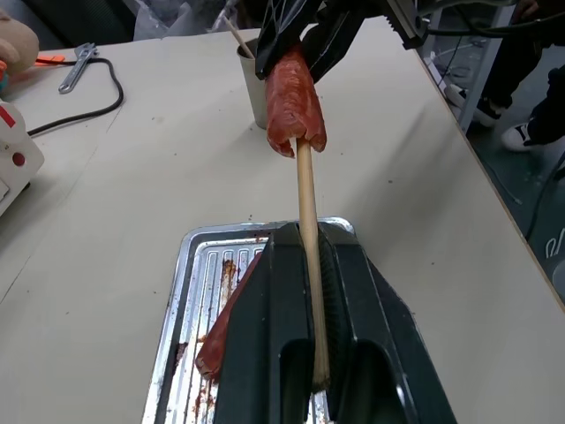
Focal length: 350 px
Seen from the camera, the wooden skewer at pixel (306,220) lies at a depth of 89 mm.
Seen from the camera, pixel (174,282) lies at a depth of 255 mm.
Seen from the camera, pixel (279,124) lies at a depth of 117 mm.
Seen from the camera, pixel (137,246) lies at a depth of 289 mm.
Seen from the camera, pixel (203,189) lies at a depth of 332 mm.
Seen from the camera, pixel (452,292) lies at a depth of 234 mm.
